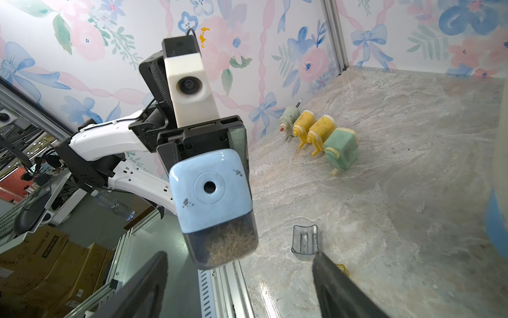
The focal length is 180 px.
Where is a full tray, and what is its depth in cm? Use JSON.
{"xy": [225, 245], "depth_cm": 12.8}
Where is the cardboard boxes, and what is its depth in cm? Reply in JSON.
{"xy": [41, 256], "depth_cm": 159.6}
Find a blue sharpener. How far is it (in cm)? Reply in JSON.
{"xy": [210, 190], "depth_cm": 12.6}
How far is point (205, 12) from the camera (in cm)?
57.8
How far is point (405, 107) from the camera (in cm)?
48.6
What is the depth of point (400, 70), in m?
0.584
